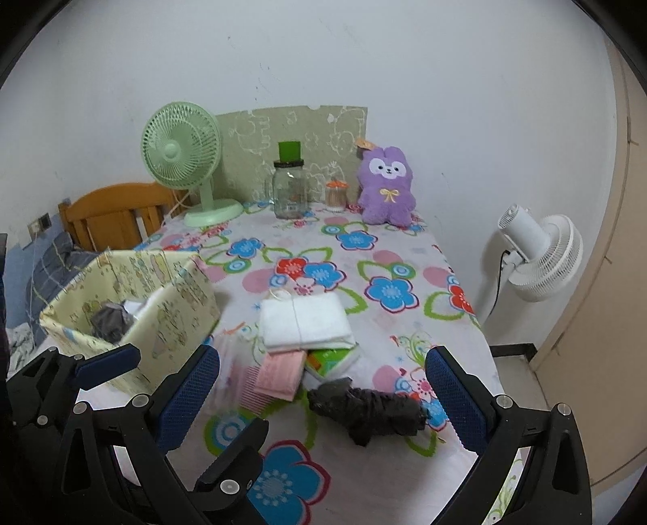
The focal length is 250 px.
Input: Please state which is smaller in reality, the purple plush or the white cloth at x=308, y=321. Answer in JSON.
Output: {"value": "white cloth"}
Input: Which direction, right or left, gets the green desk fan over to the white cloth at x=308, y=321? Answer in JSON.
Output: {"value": "right"}
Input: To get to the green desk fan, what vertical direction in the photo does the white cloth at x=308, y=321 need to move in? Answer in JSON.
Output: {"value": "up"}
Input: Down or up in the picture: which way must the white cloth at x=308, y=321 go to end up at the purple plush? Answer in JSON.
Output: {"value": "up"}
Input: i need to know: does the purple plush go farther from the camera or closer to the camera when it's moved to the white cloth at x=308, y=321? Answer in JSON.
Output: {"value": "closer"}
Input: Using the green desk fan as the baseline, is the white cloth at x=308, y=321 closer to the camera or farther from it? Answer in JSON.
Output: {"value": "closer"}
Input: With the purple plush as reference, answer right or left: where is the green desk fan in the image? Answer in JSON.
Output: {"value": "left"}
